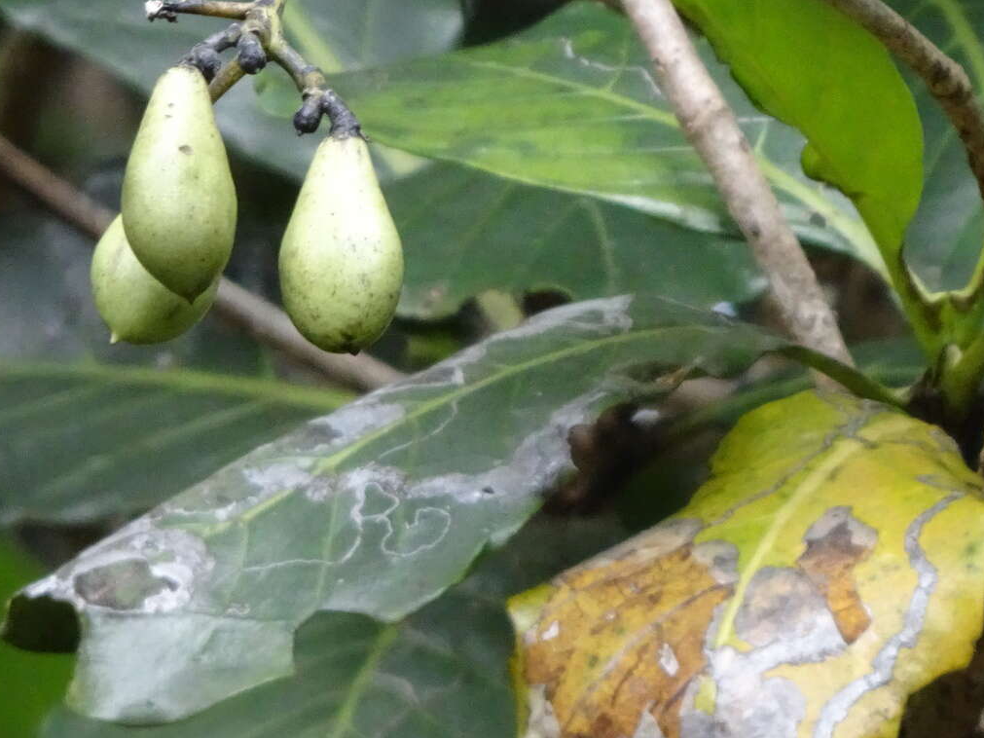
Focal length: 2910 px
Report the longest visible dimension of the green fruit at (179, 187). Measure in cm.
Answer: 3.3
Check whether the width of the green fruit at (179, 187) is under 3.6 cm.
Answer: yep
what is distance of the leaf at (352, 508) to the camera
Measure in cm.
Answer: 53.6
